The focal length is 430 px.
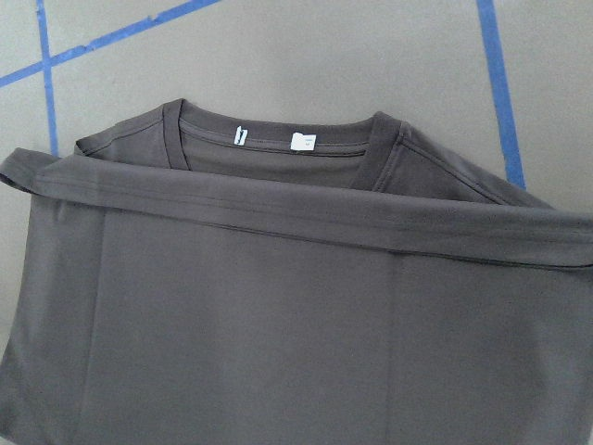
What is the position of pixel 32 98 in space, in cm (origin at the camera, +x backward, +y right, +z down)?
(-42.5, -26.3, -12.2)

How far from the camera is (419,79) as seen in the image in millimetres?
297

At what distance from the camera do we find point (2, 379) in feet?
1.35

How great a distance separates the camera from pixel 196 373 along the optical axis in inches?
13.65

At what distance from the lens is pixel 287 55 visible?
1.090 ft

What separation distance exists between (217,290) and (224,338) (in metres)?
0.04

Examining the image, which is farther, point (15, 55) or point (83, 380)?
point (15, 55)

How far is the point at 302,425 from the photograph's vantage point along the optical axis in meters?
0.32

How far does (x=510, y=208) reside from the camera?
0.875 feet

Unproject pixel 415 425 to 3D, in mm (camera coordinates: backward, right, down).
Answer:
(-293, 81, 140)

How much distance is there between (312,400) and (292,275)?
0.306 feet

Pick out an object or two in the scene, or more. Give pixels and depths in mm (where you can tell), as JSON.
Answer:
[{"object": "round ribbed collar", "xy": [269, 133], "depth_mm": 336}, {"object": "hem band", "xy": [296, 210]}]

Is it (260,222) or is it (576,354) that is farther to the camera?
(260,222)

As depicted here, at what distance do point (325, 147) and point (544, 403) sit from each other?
220 mm

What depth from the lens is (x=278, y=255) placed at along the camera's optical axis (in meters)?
0.33

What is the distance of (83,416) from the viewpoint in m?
0.38

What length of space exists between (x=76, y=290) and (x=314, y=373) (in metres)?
0.23

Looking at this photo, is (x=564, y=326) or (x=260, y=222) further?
(x=260, y=222)
